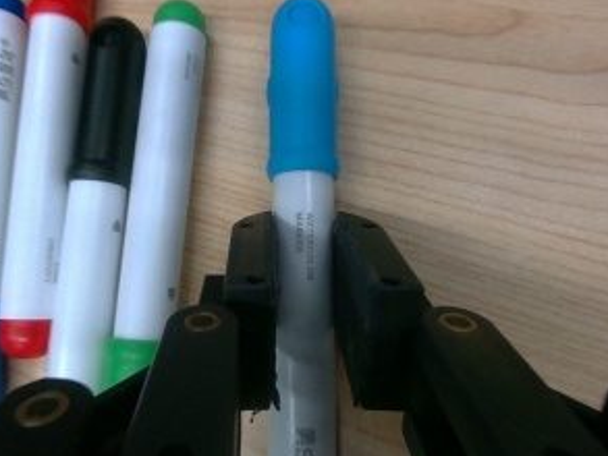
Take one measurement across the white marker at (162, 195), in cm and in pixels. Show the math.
Physical span ~ 1.4 cm
Opposite edges: (130, 191), (188, 199)
Apparent span = sqrt((188 - 130)**2 + (199 - 191)**2) = 59 px
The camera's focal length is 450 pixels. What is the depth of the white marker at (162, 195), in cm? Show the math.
Depth = focal length * physical span / apparent span = 450 * 1.4 / 59 = 10.7 cm
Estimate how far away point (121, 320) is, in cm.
10.6
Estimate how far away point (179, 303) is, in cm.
11.9
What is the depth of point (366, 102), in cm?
12.1
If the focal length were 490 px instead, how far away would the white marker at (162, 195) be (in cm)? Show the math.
Depth = focal length * physical span / apparent span = 490 * 1.4 / 59 = 11.6 cm
